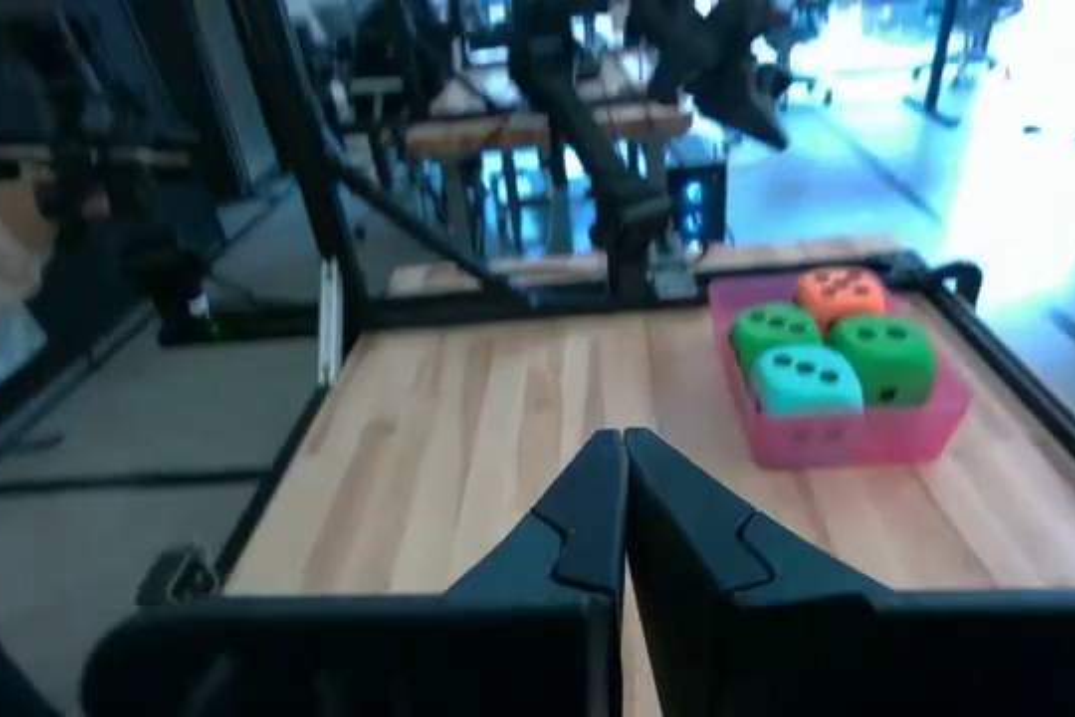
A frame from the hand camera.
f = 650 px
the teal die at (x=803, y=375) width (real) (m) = 0.084
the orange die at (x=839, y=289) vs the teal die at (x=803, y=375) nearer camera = teal die
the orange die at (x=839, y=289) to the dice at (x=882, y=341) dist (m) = 0.103
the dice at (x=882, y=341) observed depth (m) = 0.591
